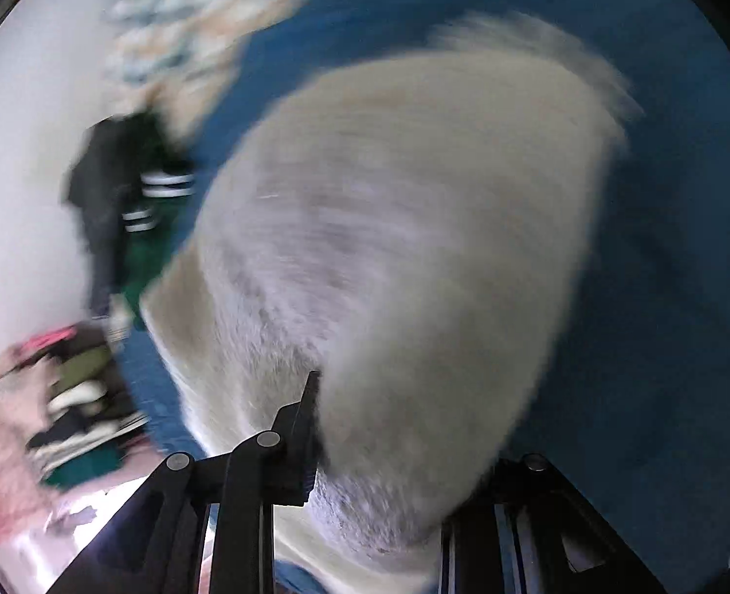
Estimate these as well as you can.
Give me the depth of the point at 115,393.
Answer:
4.8 ft.
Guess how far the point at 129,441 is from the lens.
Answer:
It's 4.2 ft away.
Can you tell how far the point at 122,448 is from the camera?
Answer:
Depth: 3.9 ft.
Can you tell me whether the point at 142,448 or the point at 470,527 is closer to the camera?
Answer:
Looks like the point at 470,527.
